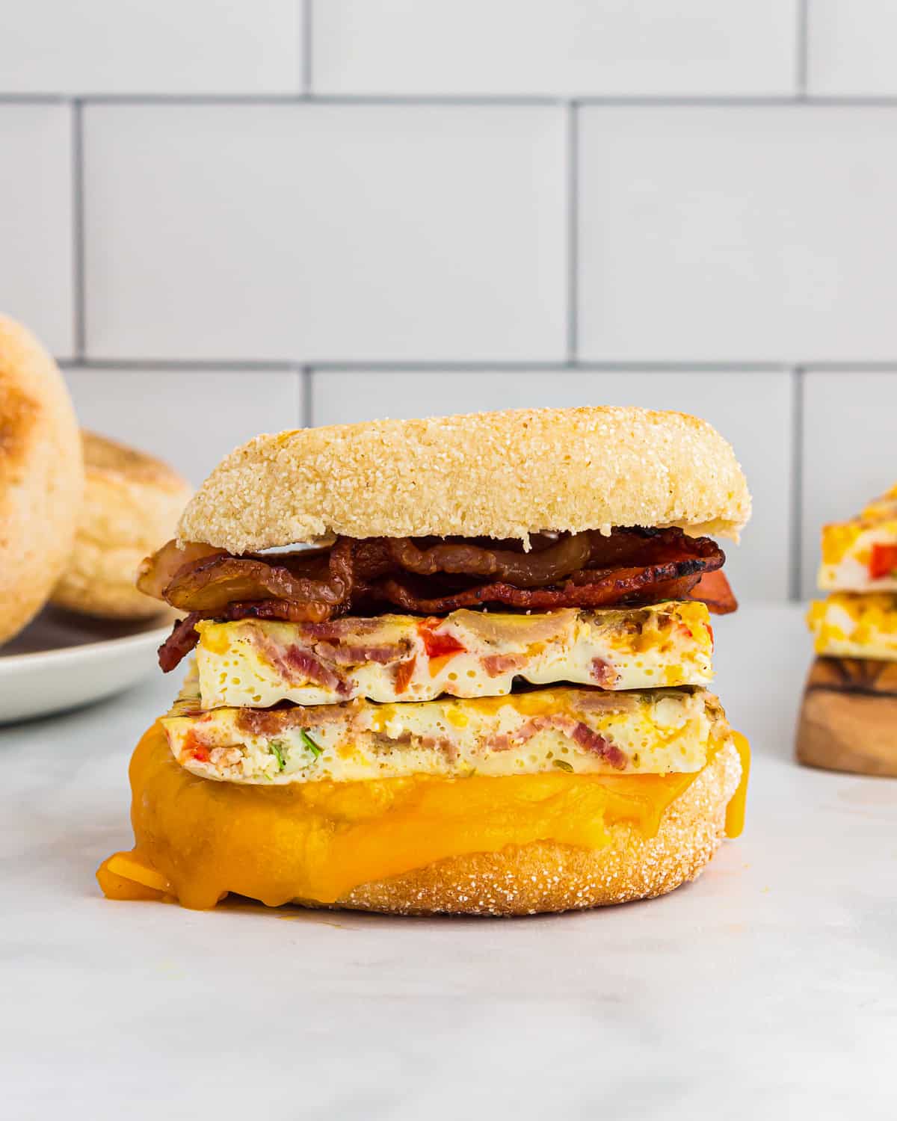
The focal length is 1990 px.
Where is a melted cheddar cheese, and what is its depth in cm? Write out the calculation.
Position in the image: (352, 827)
Opposite edges: (101, 868), (742, 796)
Size in the image = sqrt((742 - 101)^2 + (868 - 796)^2) = 645 px
Actual size: about 10.4 cm
Distance = focal length * actual size / size in the image = 1990 * 10.4 / 645 = 32.1 cm
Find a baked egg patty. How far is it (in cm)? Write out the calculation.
Position in the image: (448, 737)
Opposite edges: (170, 742), (726, 729)
Size in the image = sqrt((726 - 170)^2 + (742 - 729)^2) = 556 px
Actual size: about 9.0 cm
Distance = focal length * actual size / size in the image = 1990 * 9.0 / 556 = 32.2 cm
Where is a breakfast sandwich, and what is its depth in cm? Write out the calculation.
Position in the image: (443, 668)
Opposite edges: (134, 776), (721, 574)
Size in the image = sqrt((721 - 134)^2 + (776 - 574)^2) = 621 px
Actual size: about 10.0 cm
Distance = focal length * actual size / size in the image = 1990 * 10.0 / 621 = 32.0 cm
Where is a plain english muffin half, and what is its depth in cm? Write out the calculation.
Position in the image: (475, 479)
Opposite edges: (187, 506), (739, 470)
Size in the image = sqrt((739 - 187)^2 + (506 - 470)^2) = 553 px
Actual size: about 8.7 cm
Distance = focal length * actual size / size in the image = 1990 * 8.7 / 553 = 31.3 cm
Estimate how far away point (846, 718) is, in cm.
42.1
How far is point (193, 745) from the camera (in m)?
0.322
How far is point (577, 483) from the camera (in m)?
0.309
